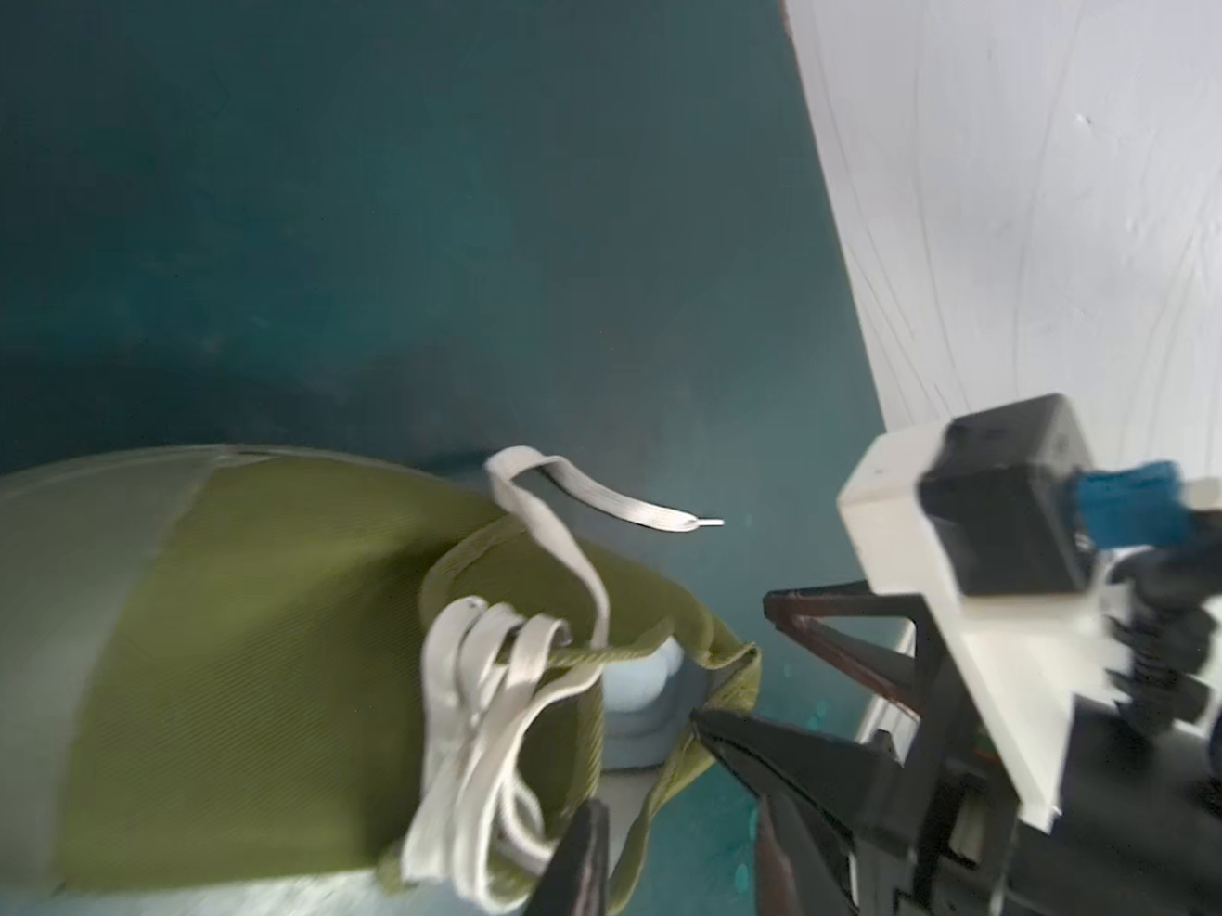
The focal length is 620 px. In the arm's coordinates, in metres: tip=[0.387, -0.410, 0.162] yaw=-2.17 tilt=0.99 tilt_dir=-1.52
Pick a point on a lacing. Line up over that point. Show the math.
Lacing: at (494, 664)
Spot straight below the gripper: (431, 740)
Error right in the picture ≈ 0.011 m
Error up in the picture ≈ 0.015 m
Picture right, in the arm's axes = (cos(yaw), sin(yaw)) = (cos(-2.17), sin(-2.17)) = (-0.564, -0.826)
Picture up, in the arm's axes = (-sin(yaw), cos(yaw)) = (0.826, -0.564)
Move = error right · picture right + error up · picture up = 0.011 · (-0.564, -0.826) + 0.015 · (0.826, -0.564) = (0.006, -0.018) m
Target = tip + move = (0.387, -0.410) + (0.006, -0.018) = (0.393, -0.428) m
Length of the move = √(0.006² + (-0.018)²) = 0.019 m
Lined up before moving (within 0.02 m)? 0.019 < 0.02, so yes
